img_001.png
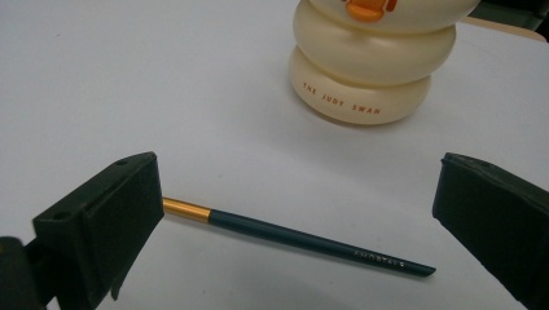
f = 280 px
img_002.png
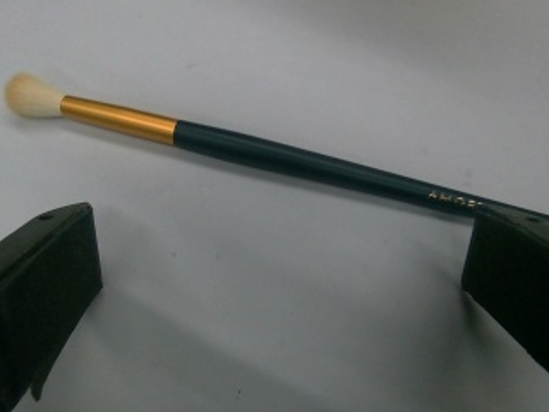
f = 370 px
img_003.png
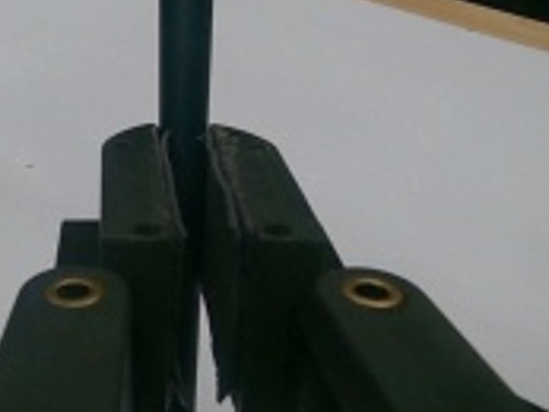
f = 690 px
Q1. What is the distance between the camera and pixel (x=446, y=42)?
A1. About 391 mm

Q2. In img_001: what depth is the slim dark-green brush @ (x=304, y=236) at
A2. About 134 mm

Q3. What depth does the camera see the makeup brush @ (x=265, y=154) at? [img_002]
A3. About 101 mm

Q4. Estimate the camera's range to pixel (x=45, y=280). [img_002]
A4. About 64 mm

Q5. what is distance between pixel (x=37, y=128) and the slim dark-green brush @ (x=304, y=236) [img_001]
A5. About 182 mm

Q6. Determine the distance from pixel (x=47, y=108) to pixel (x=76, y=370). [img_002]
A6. About 71 mm

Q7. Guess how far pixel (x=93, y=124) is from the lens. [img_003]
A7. About 284 mm

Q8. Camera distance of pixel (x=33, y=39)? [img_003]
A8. About 344 mm

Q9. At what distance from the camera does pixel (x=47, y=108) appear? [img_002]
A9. About 102 mm

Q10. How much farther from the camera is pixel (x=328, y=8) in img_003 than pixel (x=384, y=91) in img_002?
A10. 294 mm

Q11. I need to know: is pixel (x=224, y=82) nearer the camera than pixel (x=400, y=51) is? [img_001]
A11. No

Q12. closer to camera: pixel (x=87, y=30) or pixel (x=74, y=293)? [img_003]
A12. Pixel (x=74, y=293)

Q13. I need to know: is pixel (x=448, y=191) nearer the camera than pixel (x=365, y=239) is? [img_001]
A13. Yes

